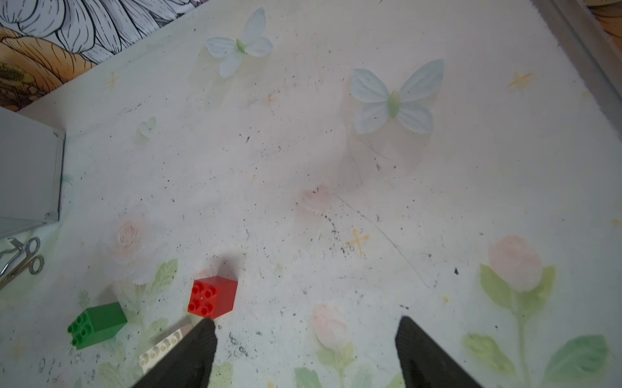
the dark green brick sideways correction:
Left by 26cm.
the dark green brick distance along gripper axis:
12cm.
